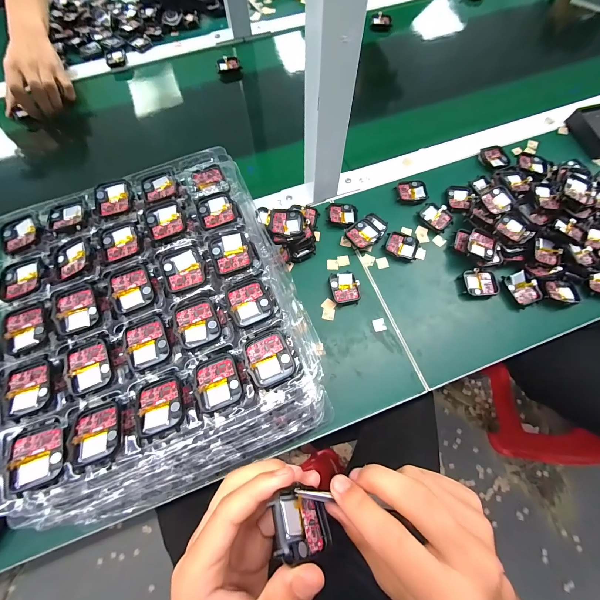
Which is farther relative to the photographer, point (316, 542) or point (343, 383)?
point (343, 383)

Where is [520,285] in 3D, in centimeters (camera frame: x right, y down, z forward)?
(29.2, -1.9, 36.3)

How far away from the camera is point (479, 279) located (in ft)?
1.210

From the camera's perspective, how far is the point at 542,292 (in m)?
0.356

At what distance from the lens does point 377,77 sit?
99.8cm

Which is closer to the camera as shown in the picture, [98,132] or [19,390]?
[19,390]

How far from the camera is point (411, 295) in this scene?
0.370m

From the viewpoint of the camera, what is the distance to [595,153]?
0.440 m

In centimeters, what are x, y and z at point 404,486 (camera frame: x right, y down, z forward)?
(6.2, 11.1, 16.3)

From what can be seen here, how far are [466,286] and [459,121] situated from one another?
13.21 inches

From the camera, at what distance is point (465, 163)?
44.3cm

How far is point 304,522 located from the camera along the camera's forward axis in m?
0.171

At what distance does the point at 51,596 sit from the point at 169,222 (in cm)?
128.4

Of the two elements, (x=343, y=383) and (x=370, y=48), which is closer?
(x=343, y=383)

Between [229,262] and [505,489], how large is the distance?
1214mm

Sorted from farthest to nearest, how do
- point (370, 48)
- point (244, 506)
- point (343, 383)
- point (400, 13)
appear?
point (400, 13) → point (370, 48) → point (343, 383) → point (244, 506)

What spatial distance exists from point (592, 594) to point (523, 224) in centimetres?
125.1

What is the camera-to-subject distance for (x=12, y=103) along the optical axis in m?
0.486

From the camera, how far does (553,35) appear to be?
119.0 cm

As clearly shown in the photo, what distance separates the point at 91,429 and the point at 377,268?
13.93 inches

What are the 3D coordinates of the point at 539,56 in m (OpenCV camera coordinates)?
(1.108, -1.129, 1.271)

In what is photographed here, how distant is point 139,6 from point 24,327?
75.2 cm

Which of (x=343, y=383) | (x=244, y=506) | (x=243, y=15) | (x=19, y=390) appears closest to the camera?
(x=244, y=506)
